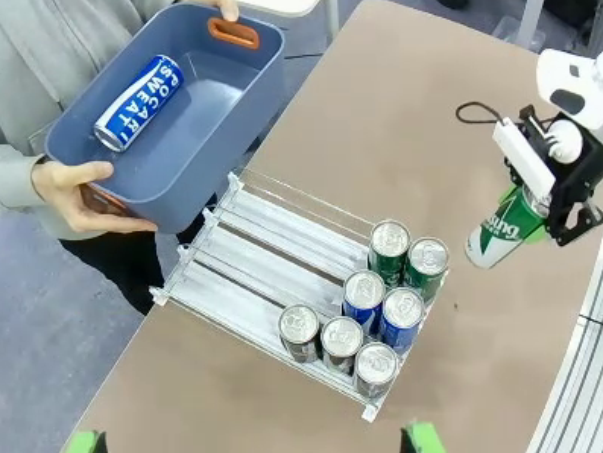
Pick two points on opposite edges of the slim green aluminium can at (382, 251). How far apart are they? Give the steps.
Physical size ≈ 4.6 cm
Opposite edges: (369, 249), (405, 256)
Size in the image = √((405 − 369)² + (256 − 249)²) = 37 px
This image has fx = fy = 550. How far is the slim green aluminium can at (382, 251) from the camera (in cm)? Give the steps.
Distance = focal length × physical size / size in the image = 550 × 4.6 / 37 = 68.4 cm
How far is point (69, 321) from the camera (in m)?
1.854
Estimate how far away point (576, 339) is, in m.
0.851
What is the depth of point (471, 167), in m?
0.855
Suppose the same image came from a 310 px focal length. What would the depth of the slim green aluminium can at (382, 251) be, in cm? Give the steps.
Distance = focal length × physical size / size in the image = 310 × 4.6 / 37 = 38.5 cm
